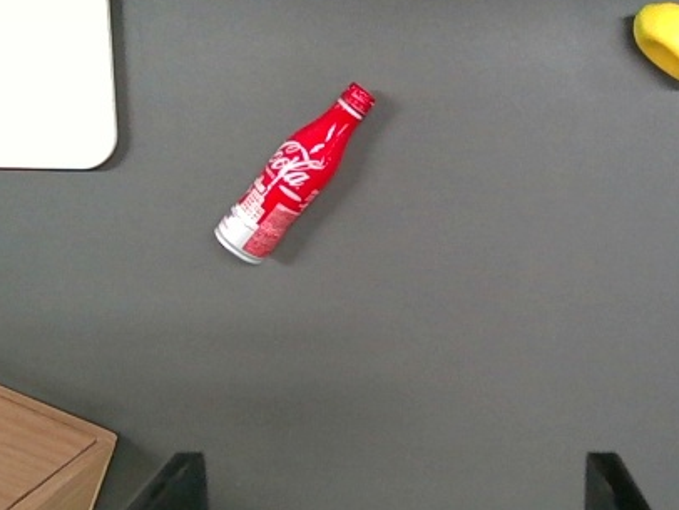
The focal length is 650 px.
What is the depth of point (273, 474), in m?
0.658
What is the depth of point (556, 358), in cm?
63.3
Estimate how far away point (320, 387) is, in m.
0.644
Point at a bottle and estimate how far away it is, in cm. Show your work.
Pixel: (305, 163)
Edges: (233, 251), (363, 91)
Size in pixels = √((363 - 233)² + (251 - 91)²) = 206 px
Actual size ≈ 18.4 cm
Depth = focal length · actual size / size in pixels = 650 · 18.4 / 206 = 58.1 cm
